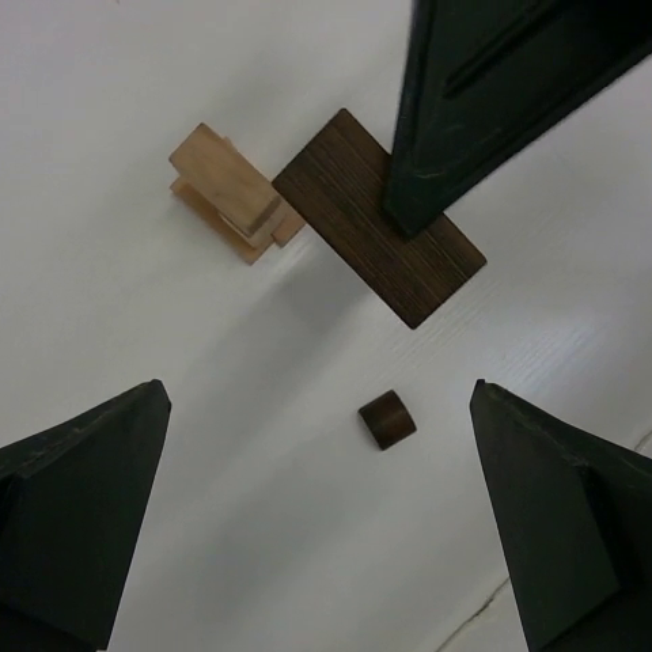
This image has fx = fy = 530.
How far off is the small dark brown block seen at (387, 420) from the hand's fingertips? 22.8 centimetres.
